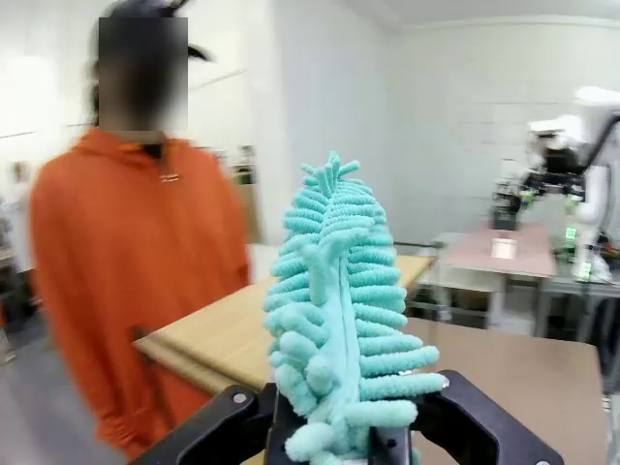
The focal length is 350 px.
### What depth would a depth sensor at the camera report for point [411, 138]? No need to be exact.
Roughly 11 feet

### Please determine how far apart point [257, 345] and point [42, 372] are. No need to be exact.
Roughly 11 feet

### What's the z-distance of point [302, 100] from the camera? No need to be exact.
Roughly 7 feet

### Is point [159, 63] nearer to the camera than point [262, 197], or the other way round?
Point [159, 63]

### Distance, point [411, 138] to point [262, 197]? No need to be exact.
Roughly 6 feet

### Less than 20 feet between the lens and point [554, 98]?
Yep

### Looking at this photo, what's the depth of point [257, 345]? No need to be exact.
Roughly 1 foot

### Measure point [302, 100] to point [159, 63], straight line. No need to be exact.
Roughly 6 feet

